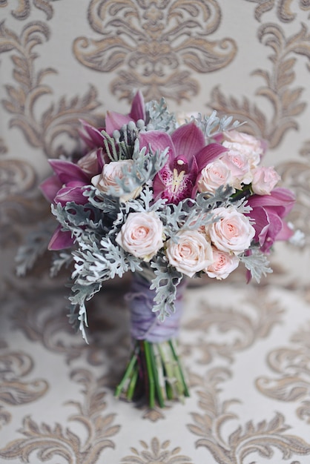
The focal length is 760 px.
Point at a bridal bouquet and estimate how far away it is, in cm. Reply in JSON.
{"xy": [163, 223], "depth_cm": 75.3}
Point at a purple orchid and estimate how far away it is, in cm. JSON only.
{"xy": [64, 194], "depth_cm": 77.5}
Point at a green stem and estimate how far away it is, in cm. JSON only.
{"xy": [150, 375], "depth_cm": 85.7}
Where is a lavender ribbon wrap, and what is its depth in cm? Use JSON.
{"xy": [150, 318], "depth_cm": 85.8}
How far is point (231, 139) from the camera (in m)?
0.824
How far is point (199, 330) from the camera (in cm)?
98.1
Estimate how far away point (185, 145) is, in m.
0.774
